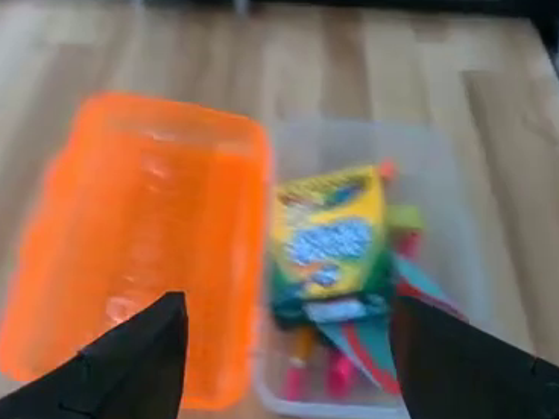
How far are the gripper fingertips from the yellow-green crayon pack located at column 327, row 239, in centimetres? 19.0 cm
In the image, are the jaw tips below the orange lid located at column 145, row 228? yes
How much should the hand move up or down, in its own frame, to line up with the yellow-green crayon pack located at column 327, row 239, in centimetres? down: 4.9 cm
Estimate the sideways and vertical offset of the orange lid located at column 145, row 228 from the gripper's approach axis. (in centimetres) left: 8.9 cm; down: 6.2 cm
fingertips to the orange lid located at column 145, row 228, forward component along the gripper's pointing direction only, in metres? 0.238 m
